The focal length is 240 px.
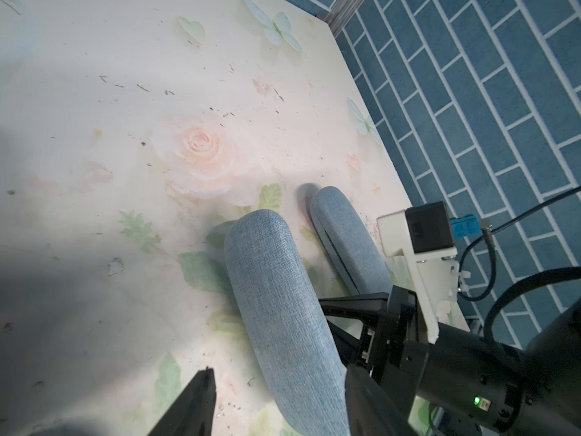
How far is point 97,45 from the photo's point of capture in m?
0.222

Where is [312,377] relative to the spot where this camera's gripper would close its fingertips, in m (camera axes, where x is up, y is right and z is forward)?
(-0.044, 0.019, 0.066)

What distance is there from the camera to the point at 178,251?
0.652 ft

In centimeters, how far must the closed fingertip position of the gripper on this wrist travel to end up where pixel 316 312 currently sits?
8.0

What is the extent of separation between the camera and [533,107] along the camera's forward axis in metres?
0.444

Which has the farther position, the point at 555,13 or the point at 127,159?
the point at 555,13

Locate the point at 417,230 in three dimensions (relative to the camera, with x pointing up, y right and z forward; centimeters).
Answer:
(-0.9, 8.7, 17.2)

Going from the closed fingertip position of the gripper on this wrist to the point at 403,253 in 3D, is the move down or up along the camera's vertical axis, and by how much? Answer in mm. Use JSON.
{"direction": "up", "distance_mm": 32}

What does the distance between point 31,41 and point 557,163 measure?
69.2cm

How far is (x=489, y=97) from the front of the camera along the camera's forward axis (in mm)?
478

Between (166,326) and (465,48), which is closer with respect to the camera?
(166,326)

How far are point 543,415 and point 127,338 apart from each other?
260mm

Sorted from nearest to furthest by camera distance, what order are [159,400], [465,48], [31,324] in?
[31,324]
[159,400]
[465,48]

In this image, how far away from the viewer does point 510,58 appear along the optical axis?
1.486 ft

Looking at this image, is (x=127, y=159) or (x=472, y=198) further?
(x=472, y=198)

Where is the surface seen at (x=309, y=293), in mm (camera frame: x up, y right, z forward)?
(-51, 13, 172)

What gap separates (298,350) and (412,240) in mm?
105

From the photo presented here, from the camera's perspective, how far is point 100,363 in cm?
14.4

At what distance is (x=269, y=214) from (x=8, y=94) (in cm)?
19.8

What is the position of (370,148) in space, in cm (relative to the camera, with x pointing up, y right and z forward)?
(12.9, 16.2, 51.3)

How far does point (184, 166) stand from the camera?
23.1 cm

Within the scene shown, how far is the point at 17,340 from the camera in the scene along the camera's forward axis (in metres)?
0.126

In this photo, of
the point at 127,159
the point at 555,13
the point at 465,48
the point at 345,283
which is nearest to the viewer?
the point at 127,159

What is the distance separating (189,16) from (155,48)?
8.5 centimetres

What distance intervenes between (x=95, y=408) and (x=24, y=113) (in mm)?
192

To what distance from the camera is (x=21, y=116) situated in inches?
6.54

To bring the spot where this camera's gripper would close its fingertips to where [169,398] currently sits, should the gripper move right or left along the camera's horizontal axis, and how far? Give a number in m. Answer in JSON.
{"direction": "left", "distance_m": 0.080}
